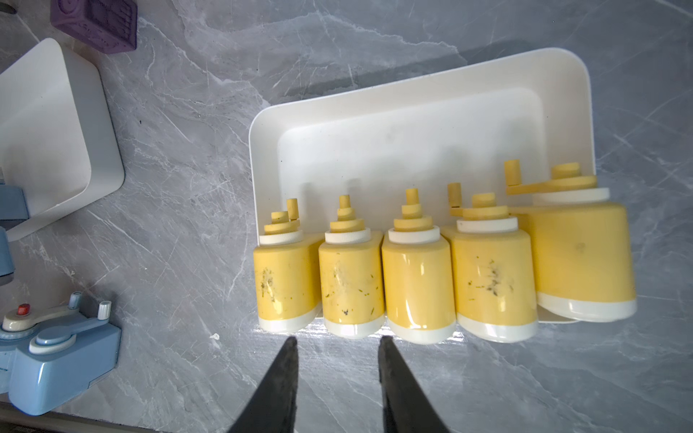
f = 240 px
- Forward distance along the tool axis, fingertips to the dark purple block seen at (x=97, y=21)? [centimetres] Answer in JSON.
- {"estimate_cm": 27.7}
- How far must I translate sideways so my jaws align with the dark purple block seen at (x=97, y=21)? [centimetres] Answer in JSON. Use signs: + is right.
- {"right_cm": -28.3}
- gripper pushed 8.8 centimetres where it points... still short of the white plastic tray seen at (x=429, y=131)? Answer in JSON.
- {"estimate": true}
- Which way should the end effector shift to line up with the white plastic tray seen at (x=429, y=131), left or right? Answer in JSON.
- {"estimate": "right"}
